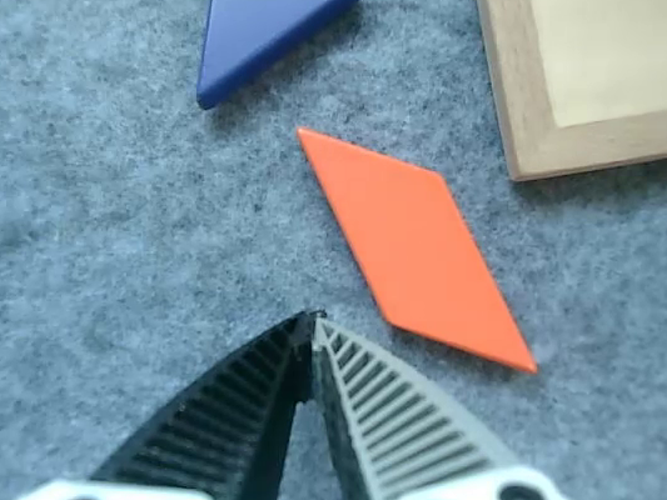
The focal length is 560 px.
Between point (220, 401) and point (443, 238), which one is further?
point (443, 238)

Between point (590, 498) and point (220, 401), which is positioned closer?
point (220, 401)

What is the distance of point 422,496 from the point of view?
0.07m

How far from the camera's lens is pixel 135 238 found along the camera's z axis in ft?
0.45

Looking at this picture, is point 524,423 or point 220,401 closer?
point 220,401

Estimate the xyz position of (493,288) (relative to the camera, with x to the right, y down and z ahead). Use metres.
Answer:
(0.035, 0.008, 0.121)

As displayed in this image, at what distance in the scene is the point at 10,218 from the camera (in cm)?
13.7

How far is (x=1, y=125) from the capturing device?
5.43 inches

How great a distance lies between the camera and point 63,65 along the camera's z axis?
5.41 inches

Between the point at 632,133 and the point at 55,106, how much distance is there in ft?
0.44

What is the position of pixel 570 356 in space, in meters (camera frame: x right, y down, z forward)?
(0.054, 0.024, 0.128)

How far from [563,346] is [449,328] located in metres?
0.03

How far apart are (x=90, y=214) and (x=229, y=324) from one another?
4.2 centimetres

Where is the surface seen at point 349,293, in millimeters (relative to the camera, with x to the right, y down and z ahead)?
(4, 10, 132)

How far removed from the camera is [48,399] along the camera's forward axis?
0.14m

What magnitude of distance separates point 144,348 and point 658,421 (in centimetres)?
12.0

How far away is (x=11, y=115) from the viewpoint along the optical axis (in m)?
0.14

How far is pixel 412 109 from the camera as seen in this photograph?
13.2 centimetres

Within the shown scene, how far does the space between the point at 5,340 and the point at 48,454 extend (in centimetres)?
2.9

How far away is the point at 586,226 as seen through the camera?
0.13m

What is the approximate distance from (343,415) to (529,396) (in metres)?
0.06
